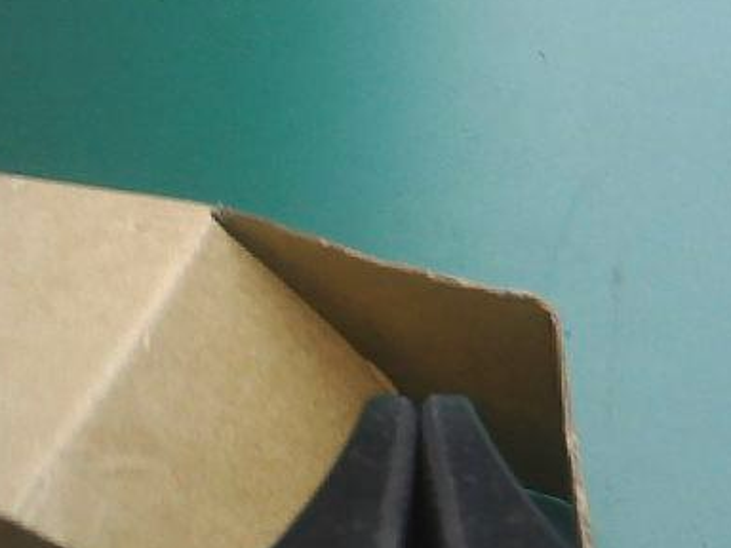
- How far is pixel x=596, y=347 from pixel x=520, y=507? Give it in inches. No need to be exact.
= 14
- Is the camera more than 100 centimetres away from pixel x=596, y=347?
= No
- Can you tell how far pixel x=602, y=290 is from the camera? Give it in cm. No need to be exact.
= 44
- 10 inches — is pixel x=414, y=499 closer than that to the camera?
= Yes
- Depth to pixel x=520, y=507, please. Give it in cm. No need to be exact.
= 9
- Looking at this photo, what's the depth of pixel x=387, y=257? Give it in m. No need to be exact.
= 0.47
